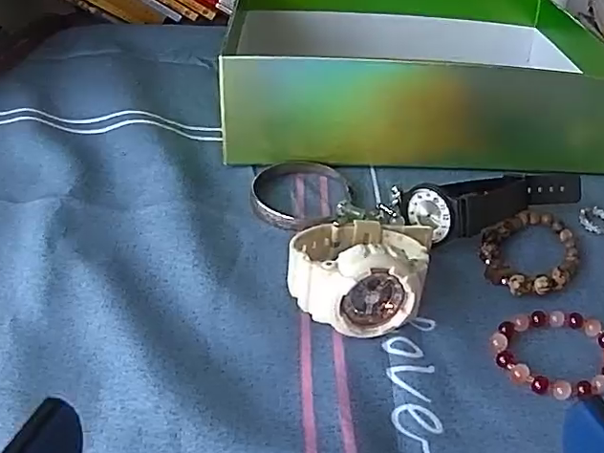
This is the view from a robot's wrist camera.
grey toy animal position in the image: Grey toy animal not visible.
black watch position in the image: [474, 204]
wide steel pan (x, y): Not in frame.
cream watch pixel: [356, 278]
